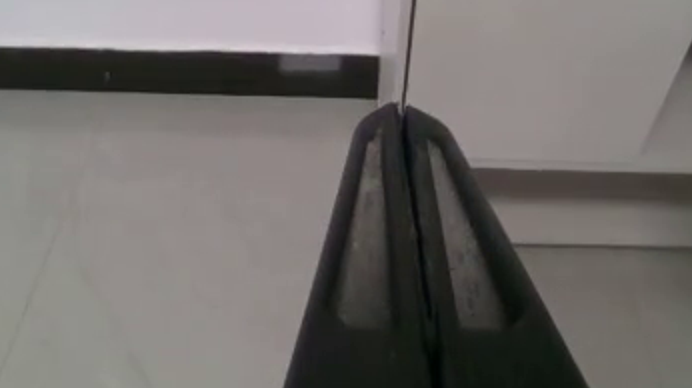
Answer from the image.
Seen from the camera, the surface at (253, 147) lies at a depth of 93.0 centimeters.
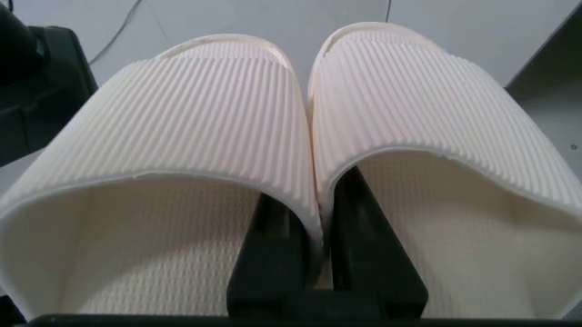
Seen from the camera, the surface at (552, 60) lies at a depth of 55.2 centimeters.
